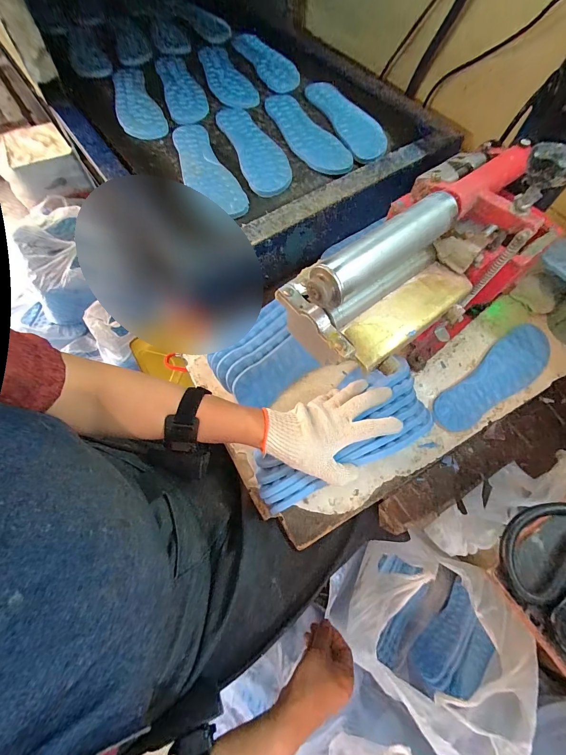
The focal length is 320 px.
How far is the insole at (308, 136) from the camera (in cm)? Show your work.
Endpoints: (266, 98), (347, 173)
True size ≈ 21.0 cm
Apparent size = √((347 − 266)² + (173 − 98)²) = 110 px
Depth = focal length × true size / apparent size = 320 × 21.0 / 110 = 61.1 cm
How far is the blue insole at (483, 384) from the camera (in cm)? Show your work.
Endpoints: (443, 429), (544, 334)
True size ≈ 22.1 cm
Apparent size = √((544 − 443)² + (429 − 334)²) = 139 px
Depth = focal length × true size / apparent size = 320 × 22.1 / 139 = 50.9 cm
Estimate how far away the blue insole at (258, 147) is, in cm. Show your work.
Endpoints: (230, 108), (276, 196)
True size ≈ 17.9 cm
Apparent size = √((276 − 230)² + (196 − 108)²) = 99 px
Depth = focal length × true size / apparent size = 320 × 17.9 / 99 = 57.9 cm
